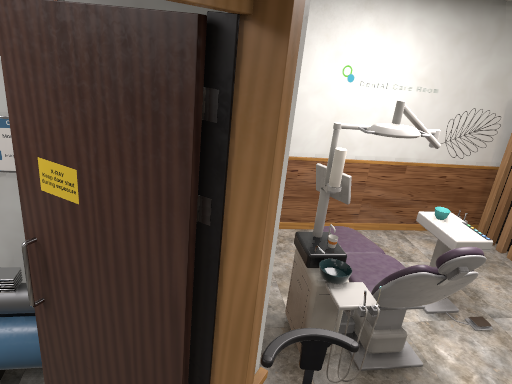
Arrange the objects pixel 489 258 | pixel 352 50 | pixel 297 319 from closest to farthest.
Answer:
pixel 297 319, pixel 352 50, pixel 489 258

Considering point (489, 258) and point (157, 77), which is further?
point (489, 258)

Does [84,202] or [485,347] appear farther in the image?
[485,347]

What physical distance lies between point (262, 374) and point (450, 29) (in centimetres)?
397.5

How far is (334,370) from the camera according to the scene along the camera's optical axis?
264.7cm

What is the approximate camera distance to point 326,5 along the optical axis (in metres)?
3.681

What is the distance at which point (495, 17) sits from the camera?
4012mm

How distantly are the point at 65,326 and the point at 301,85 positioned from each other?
10.135ft

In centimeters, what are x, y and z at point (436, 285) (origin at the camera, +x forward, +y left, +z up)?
(227.5, -106.0, -54.9)

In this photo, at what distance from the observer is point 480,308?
348.5 centimetres

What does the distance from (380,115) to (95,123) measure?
3.571 metres

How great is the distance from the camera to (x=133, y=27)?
105.3cm

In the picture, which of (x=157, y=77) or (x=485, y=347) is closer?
(x=157, y=77)

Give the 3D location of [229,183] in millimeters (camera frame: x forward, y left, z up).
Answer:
(1128, 77, 25)

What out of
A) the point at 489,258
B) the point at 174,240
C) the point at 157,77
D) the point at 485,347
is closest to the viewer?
the point at 157,77

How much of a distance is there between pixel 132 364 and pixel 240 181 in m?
0.928

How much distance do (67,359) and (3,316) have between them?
0.739 m

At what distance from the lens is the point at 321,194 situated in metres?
2.660

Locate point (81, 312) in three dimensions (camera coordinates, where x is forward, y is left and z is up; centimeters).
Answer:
(157.6, 70.9, -49.0)

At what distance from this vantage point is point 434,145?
2584mm

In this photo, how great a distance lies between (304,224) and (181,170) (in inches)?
139.71

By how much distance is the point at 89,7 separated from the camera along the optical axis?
110.1 cm

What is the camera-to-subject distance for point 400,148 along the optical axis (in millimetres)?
4409
